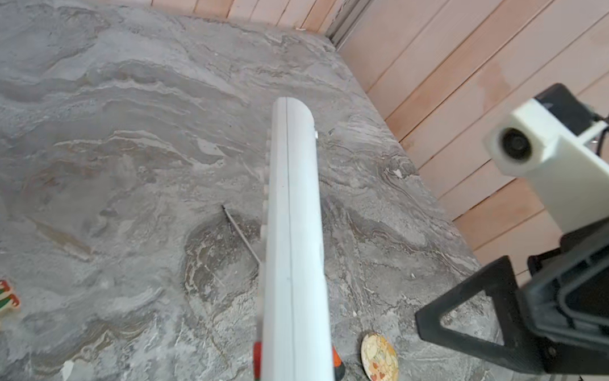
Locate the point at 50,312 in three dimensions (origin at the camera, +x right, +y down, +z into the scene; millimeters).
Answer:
(-184, 83, 271)

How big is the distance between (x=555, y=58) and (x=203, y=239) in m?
0.611

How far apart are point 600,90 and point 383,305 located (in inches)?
18.34

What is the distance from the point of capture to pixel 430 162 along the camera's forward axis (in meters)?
0.781

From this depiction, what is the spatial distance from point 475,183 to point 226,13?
53.6 cm

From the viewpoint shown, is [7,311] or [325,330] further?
[7,311]

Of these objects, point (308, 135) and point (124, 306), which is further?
point (124, 306)

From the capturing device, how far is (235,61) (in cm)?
56.7

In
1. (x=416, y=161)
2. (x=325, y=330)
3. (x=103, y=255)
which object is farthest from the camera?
(x=416, y=161)

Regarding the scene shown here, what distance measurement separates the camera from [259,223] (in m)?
0.430

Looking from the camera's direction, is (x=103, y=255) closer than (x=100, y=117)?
Yes

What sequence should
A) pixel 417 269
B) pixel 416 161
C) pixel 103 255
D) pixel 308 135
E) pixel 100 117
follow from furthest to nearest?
pixel 416 161 > pixel 417 269 > pixel 100 117 > pixel 103 255 > pixel 308 135

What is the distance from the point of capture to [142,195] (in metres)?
0.364

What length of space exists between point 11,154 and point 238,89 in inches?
11.34

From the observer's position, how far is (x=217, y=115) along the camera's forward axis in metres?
0.483

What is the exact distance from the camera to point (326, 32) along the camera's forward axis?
0.855 meters

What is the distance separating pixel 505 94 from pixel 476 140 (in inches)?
3.39

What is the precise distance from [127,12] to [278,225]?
48.5 cm

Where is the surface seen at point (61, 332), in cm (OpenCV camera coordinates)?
(-17.5, 9.6, 26.8)

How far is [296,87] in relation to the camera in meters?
0.629

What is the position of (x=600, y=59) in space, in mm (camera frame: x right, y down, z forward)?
(447, -183, 594)

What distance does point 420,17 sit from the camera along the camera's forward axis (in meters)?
0.749

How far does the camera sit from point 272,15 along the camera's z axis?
721mm
